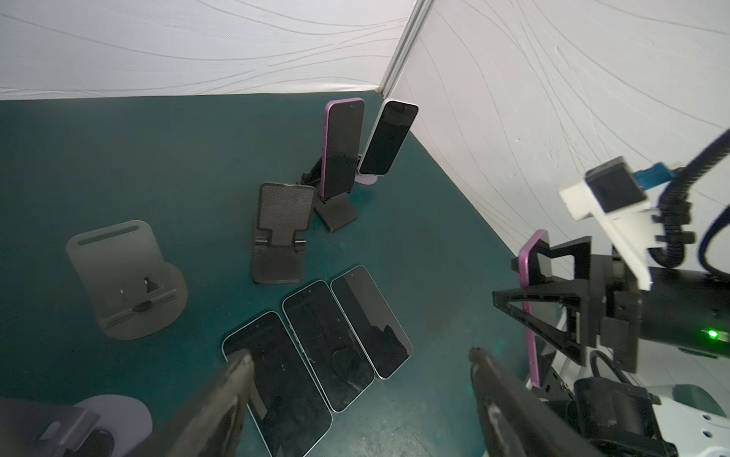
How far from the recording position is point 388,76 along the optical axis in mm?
783

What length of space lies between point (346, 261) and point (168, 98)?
0.43 metres

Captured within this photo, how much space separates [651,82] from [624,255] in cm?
41.6

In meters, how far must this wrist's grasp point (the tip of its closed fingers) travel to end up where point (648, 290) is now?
0.24

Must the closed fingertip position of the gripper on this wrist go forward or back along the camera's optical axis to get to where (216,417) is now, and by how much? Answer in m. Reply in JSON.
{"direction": "back", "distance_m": 0.022}

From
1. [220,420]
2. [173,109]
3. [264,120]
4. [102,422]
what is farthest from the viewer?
[264,120]

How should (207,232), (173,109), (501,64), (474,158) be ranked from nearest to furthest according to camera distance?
(207,232) → (173,109) → (501,64) → (474,158)

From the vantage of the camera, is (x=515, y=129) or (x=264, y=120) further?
(x=515, y=129)

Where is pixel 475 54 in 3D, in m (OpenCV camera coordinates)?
(0.273, -0.362, 0.601)

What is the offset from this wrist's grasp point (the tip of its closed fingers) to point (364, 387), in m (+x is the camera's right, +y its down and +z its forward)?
(0.006, 0.154, 0.237)

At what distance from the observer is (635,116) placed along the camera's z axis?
437mm

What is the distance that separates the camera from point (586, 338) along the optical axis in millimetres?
200

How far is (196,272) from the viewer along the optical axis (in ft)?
1.09

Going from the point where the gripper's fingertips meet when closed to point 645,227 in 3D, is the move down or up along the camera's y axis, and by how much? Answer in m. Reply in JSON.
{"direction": "up", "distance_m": 0.044}

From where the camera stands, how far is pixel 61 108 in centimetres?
38.0

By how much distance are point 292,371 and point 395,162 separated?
0.47 metres

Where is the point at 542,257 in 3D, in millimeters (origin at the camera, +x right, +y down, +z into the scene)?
(185, 37, 259)

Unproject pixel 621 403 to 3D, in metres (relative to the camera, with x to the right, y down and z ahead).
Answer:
(0.312, 0.205, 0.304)

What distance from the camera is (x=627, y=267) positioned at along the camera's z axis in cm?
20.6

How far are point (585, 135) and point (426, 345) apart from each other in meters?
0.48

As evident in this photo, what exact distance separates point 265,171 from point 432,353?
39.9 centimetres

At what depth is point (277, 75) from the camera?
58.1 centimetres

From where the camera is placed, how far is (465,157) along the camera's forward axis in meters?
0.69

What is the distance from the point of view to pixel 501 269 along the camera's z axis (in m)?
0.56

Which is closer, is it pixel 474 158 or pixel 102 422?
pixel 102 422

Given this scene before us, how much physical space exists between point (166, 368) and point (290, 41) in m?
0.56

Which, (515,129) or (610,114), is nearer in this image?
(610,114)
